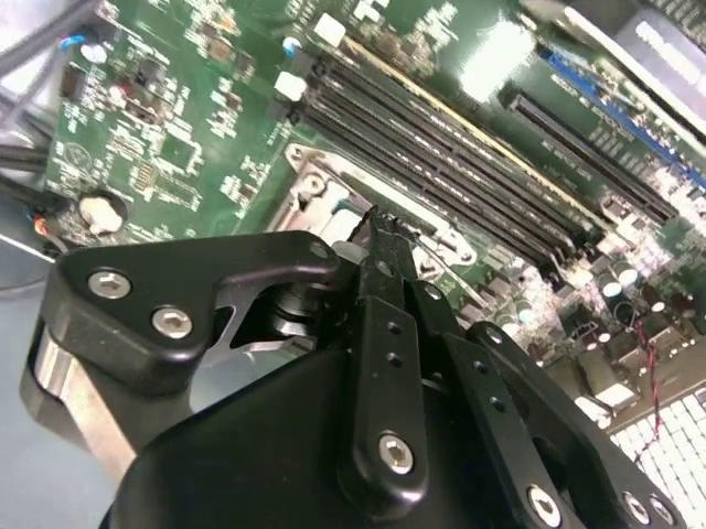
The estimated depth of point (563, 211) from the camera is 0.194 meters.
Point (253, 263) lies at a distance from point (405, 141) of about 0.108 meters.
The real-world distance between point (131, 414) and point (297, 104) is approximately 0.131 meters.
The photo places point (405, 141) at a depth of 0.178 meters.
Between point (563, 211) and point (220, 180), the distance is 0.155 meters.
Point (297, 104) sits 0.165 meters from the camera.
